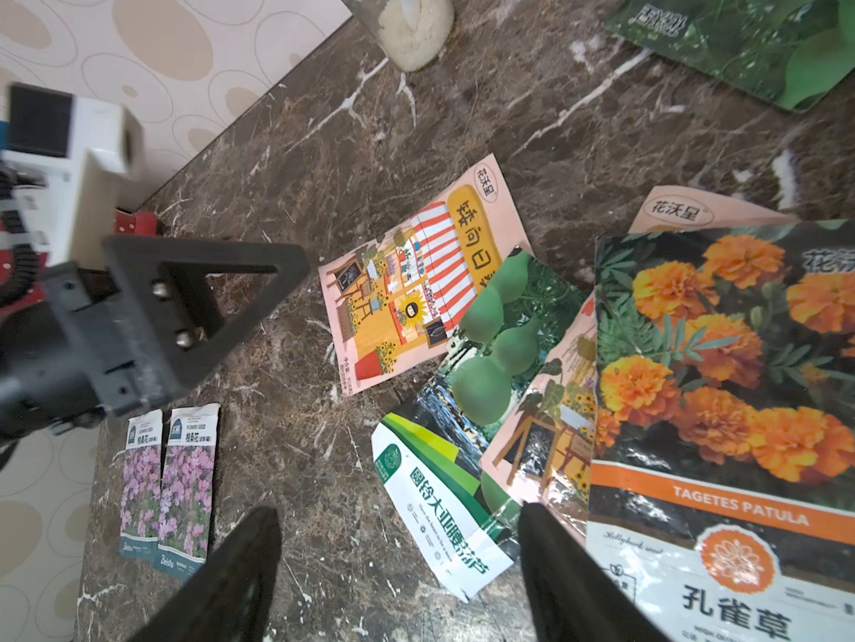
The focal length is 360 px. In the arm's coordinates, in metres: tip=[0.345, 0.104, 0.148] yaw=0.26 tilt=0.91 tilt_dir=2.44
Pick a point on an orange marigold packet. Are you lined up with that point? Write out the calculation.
Orange marigold packet: at (747, 389)
Where the gripper would land, going straight down: (538, 469)
Error right in the image: about 0.091 m
Error up in the image: about 0.037 m
Image right, in the arm's axes = (cos(yaw), sin(yaw)) = (cos(0.26), sin(0.26)) = (0.966, 0.257)
Image up, in the arm's axes = (-sin(yaw), cos(yaw)) = (-0.257, 0.966)
Move = error right * image right + error up * image up = 0.091 * (0.966, 0.257) + 0.037 * (-0.257, 0.966) = (0.078, 0.059) m
New position = tip + move = (0.345, 0.104) + (0.078, 0.059) = (0.423, 0.163) m
Distance to move = sqrt(0.078^2 + 0.059^2) = 0.098 m
Lined up (within 0.02 m)? 0.098 >= 0.02, so no
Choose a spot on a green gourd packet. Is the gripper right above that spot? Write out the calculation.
Green gourd packet: at (440, 445)
Where the gripper would land, going straight down: (538, 469)
Error right in the image: about -0.061 m
Error up in the image: about 0.008 m
Image right, in the arm's axes = (cos(yaw), sin(yaw)) = (cos(0.26), sin(0.26)) = (0.966, 0.257)
Image up, in the arm's axes = (-sin(yaw), cos(yaw)) = (-0.257, 0.966)
Move = error right * image right + error up * image up = -0.061 * (0.966, 0.257) + 0.008 * (-0.257, 0.966) = (-0.061, -0.008) m
New position = tip + move = (0.345, 0.104) + (-0.061, -0.008) = (0.284, 0.096) m
Distance to move = sqrt((-0.061)^2 + (-0.008)^2) = 0.062 m
Lined up (within 0.02 m)? 0.062 >= 0.02, so no
